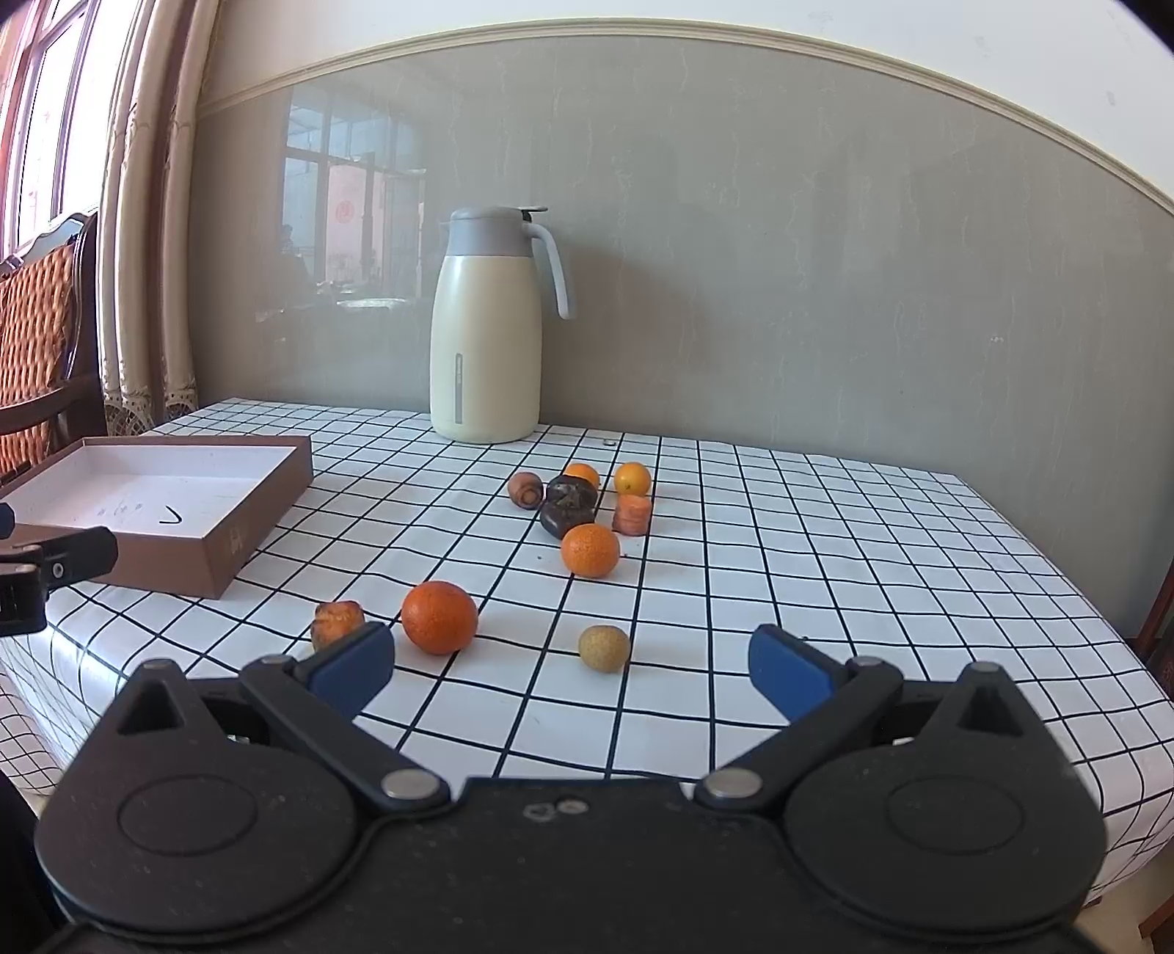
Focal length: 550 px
### Reading the picture downward from its upper edge, which comes last, the jug or the small yellow-green fruit at (605, 647)?
the small yellow-green fruit

### Suppose someone pokes the shallow brown box at (221, 488) so it slides left in the picture; does it go toward the centre or away from the centre of the frame?
away from the centre

### If a depth cutoff kept only the closer of the small yellow-green fruit at (605, 647) and the jug, would the small yellow-green fruit at (605, 647) be kept?
yes

